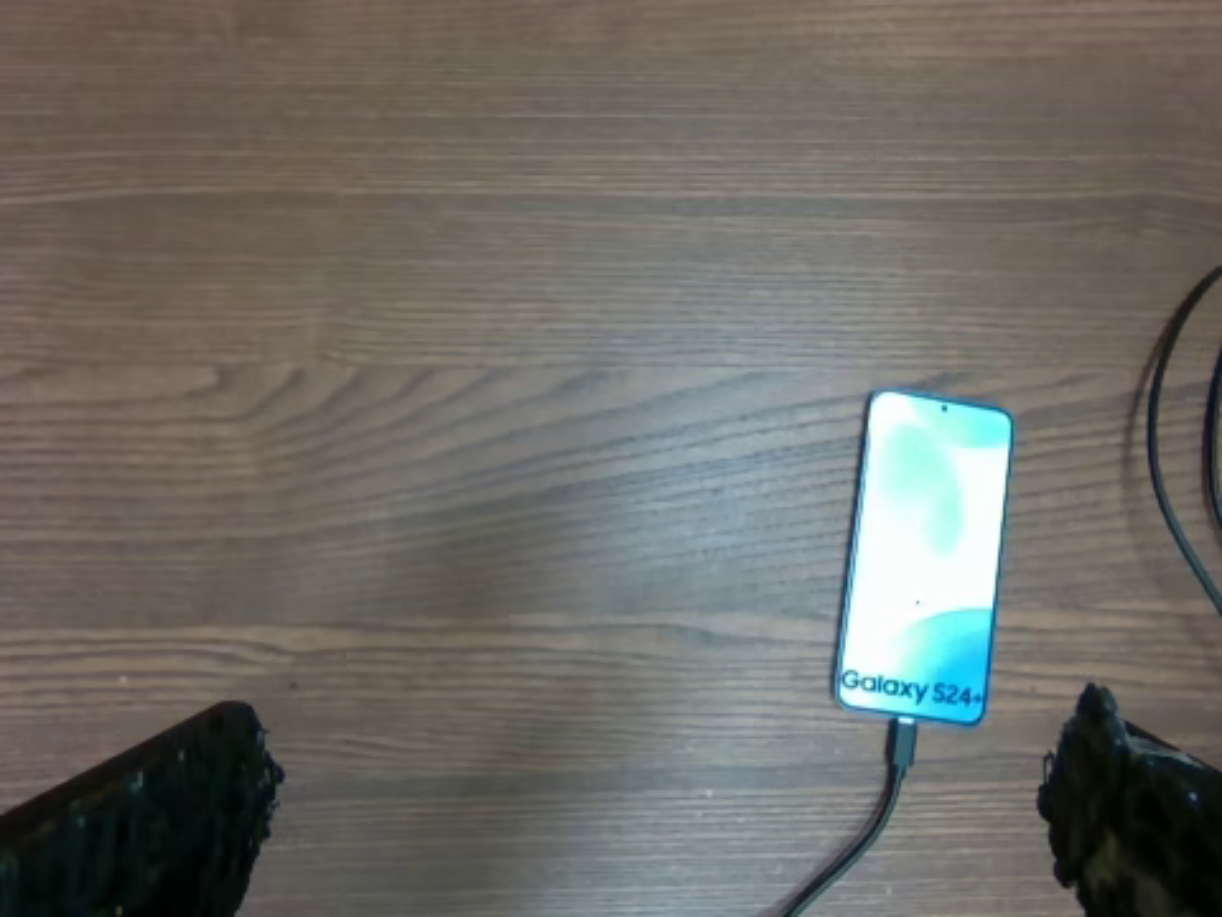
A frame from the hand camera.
### I need the width of the phone. (Unit: cm) Round it.
Just about 8cm.

### Give me the range from the camera to the phone. (Unit: cm) Round it.
Approximately 41cm.

### How long is it, the phone (cm)? Round it.
Roughly 16cm at its longest.

